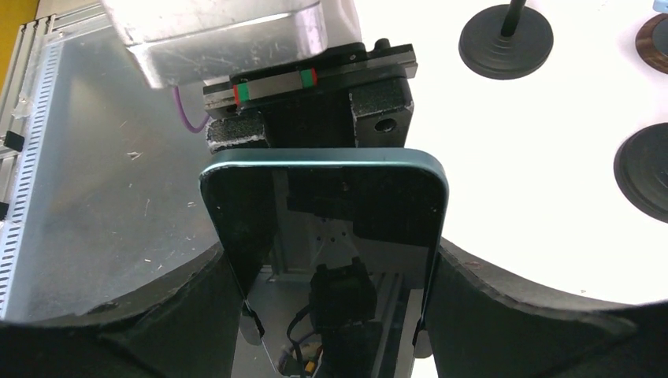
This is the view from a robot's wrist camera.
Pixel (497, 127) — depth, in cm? 41.3 cm
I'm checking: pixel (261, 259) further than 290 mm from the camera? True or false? false
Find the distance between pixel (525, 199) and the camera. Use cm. 37.6 cm
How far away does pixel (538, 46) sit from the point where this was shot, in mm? 427 mm
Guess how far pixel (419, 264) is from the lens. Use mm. 119 mm
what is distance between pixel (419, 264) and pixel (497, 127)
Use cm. 35.5 cm
